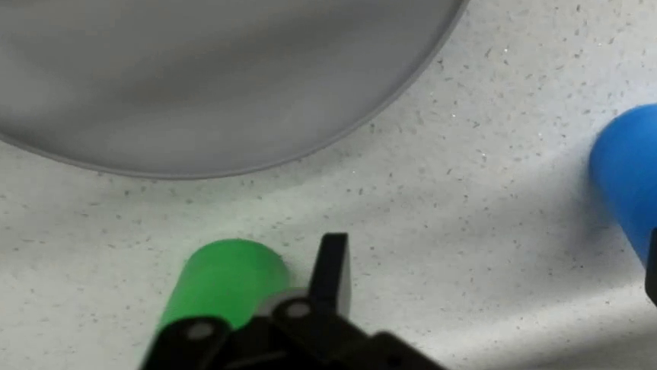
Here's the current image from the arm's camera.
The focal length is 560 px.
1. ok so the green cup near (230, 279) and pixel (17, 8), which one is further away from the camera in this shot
green cup near (230, 279)
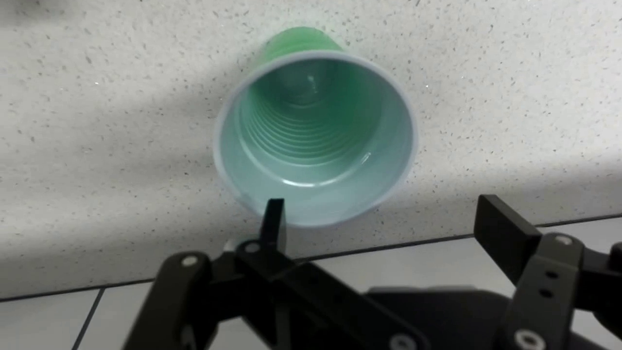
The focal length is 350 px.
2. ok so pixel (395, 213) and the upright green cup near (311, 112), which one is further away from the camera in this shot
pixel (395, 213)
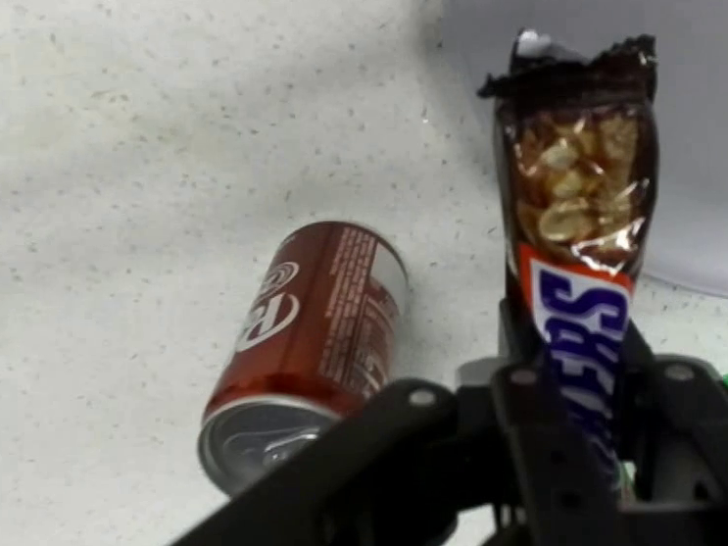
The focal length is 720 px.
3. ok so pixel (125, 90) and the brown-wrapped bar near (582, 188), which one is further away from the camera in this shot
pixel (125, 90)
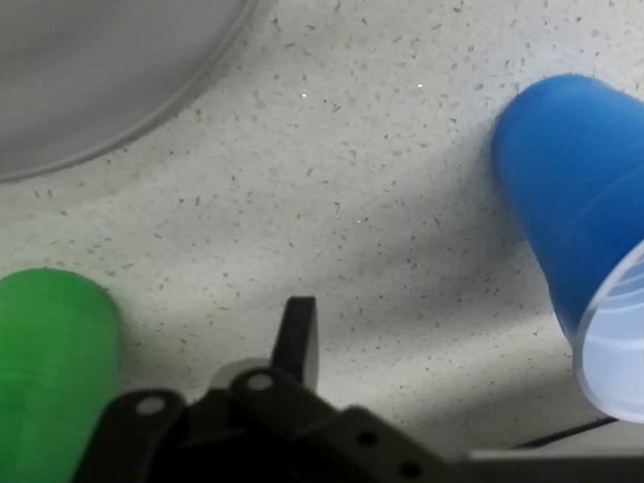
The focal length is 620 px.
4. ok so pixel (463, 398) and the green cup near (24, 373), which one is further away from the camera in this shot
pixel (463, 398)
